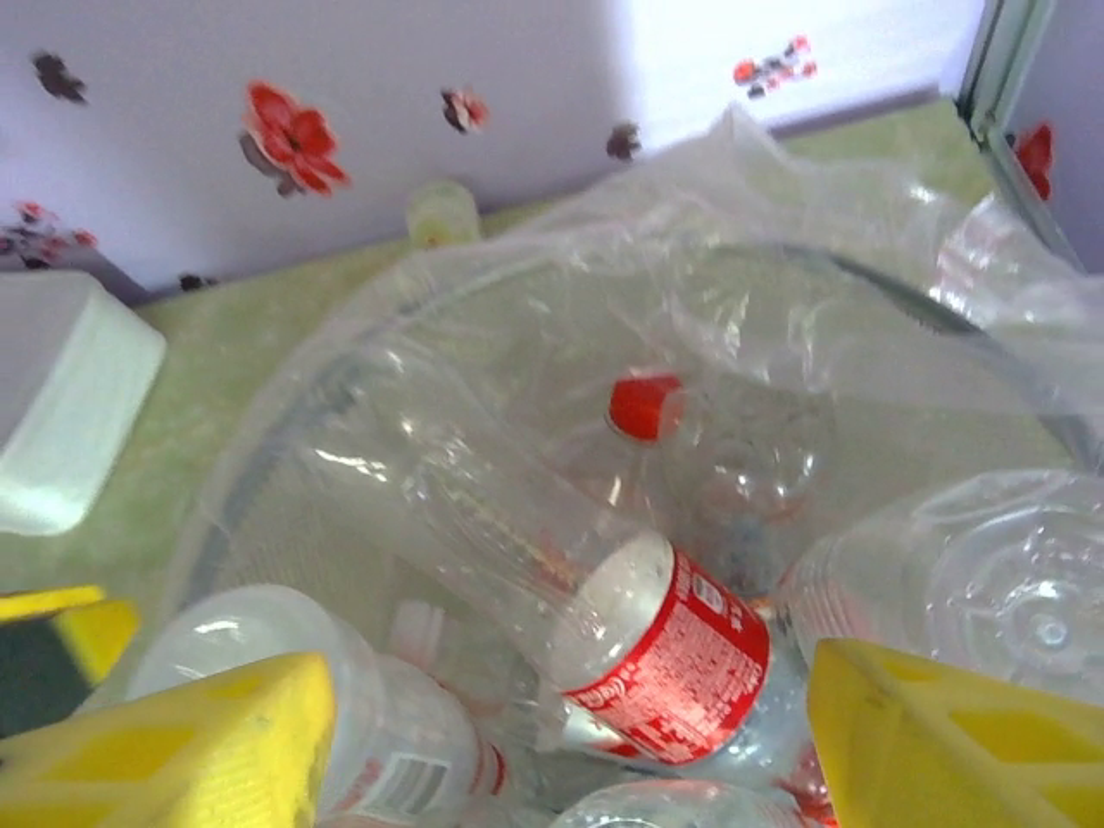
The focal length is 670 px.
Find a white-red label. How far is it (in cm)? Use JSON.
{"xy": [680, 694], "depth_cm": 20.1}
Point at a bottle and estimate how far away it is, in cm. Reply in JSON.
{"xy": [407, 754], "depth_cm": 19.3}
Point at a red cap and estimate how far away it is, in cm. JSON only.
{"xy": [639, 397], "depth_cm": 27.0}
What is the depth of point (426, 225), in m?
0.58
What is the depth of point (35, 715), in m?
0.26
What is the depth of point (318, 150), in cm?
60.1
